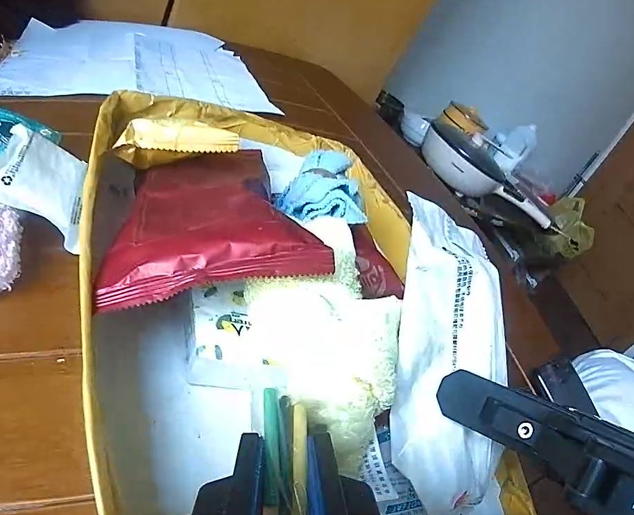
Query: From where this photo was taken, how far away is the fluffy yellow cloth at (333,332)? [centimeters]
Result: Maybe 14.2cm.
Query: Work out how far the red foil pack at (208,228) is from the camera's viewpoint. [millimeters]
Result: About 150mm.
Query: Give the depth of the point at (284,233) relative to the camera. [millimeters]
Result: Somewhere near 152mm.
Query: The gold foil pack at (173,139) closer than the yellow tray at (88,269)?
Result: no
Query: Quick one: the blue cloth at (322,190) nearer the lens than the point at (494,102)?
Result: yes
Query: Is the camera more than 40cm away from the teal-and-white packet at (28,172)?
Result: no
